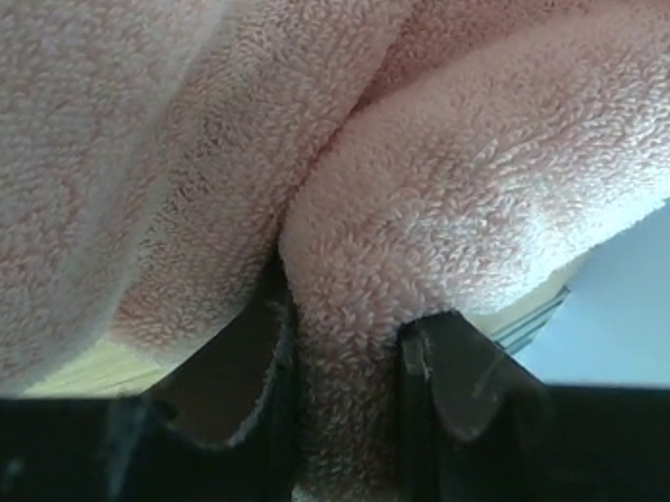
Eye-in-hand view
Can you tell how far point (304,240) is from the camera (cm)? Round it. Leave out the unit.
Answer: 12
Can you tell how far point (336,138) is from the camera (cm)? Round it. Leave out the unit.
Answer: 13
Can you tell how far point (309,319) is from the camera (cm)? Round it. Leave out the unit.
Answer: 11
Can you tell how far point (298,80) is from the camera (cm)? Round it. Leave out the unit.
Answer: 13
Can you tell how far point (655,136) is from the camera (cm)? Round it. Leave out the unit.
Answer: 11
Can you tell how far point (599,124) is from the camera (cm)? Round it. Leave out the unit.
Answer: 11
